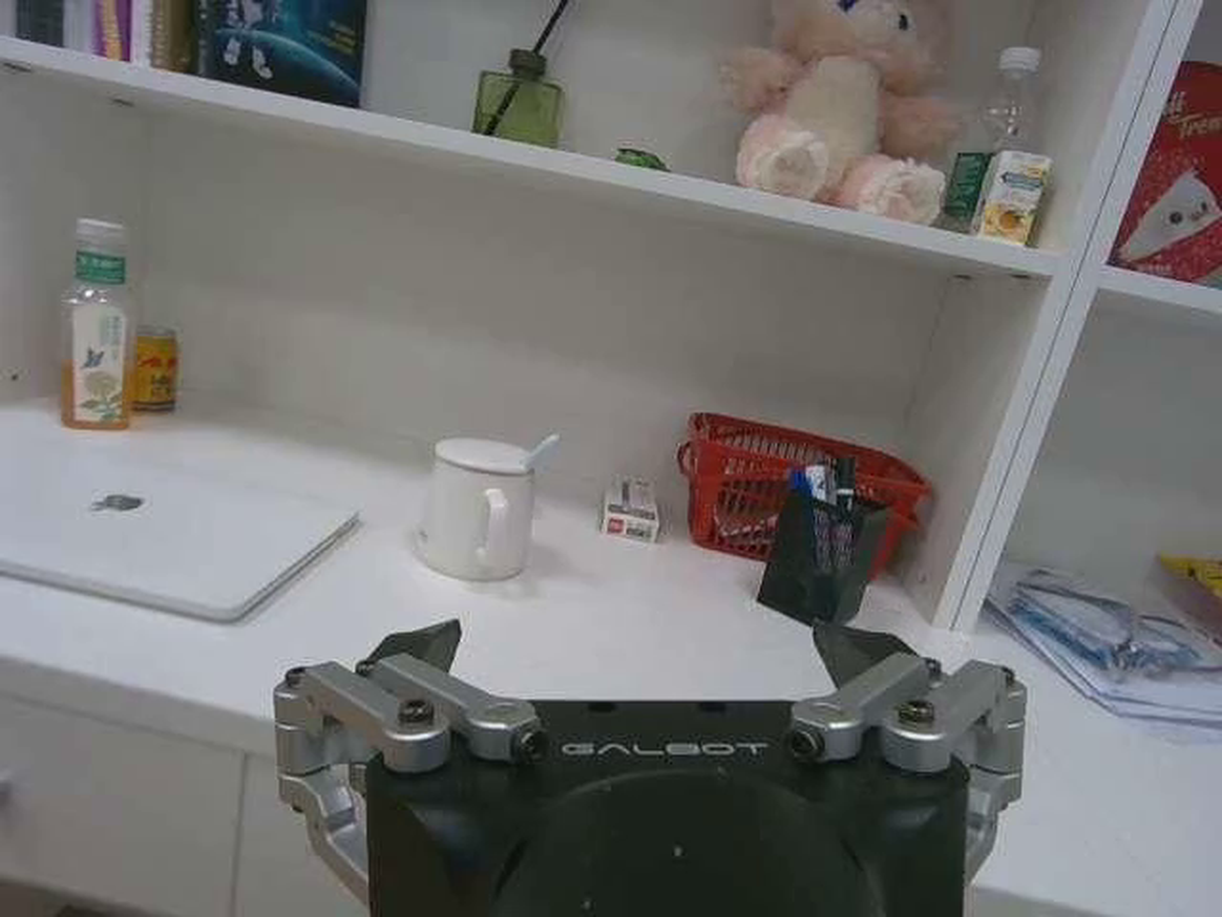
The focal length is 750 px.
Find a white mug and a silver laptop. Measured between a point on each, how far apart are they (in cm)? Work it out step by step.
White mug: pixel (480, 509), depth ≈ 56.2 cm
Silver laptop: pixel (163, 537), depth ≈ 51.7 cm
Offset in the image plane ≈ 21.6 cm
Depth offset = 56.2 - 51.7 = 4.5 cm
Distance = √(offset in the image plane² + depth offset²) = √(21.6² + 4.5²) = 22.1 cm
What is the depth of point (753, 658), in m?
0.553
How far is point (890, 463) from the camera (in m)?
0.835
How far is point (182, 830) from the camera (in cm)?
40.2
